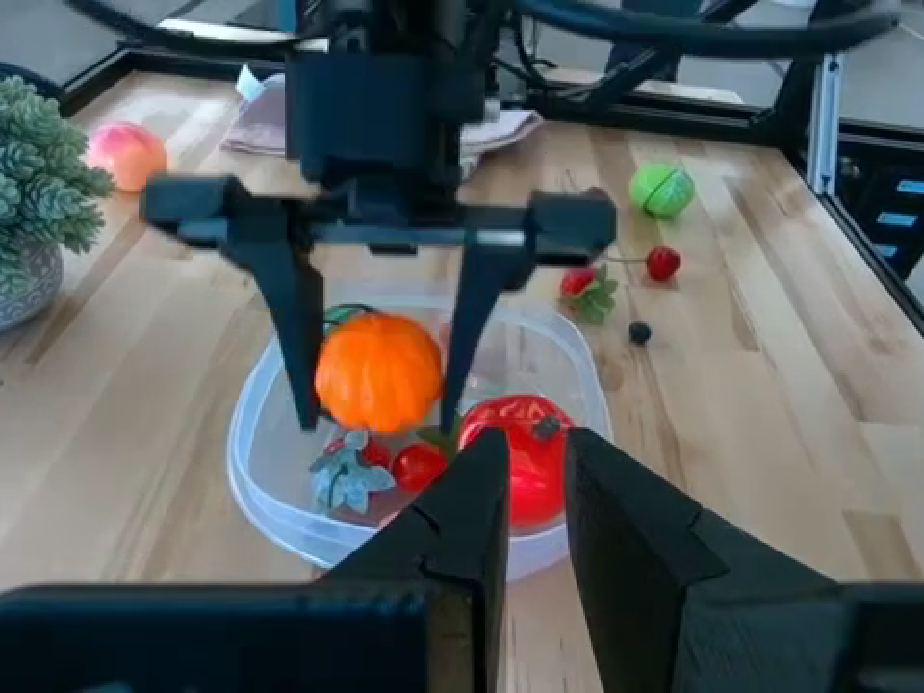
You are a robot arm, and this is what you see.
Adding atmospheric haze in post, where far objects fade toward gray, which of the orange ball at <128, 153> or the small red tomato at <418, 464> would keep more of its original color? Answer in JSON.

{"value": "the small red tomato"}

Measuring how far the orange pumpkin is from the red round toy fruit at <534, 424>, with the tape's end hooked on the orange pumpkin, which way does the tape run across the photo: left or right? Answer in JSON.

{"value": "right"}

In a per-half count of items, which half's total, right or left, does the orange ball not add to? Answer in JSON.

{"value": "right"}

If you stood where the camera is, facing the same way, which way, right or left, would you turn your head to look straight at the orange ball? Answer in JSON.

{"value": "left"}

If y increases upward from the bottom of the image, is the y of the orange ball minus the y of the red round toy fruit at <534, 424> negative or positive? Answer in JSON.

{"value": "positive"}

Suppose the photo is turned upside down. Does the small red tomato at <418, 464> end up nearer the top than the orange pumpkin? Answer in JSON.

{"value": "yes"}

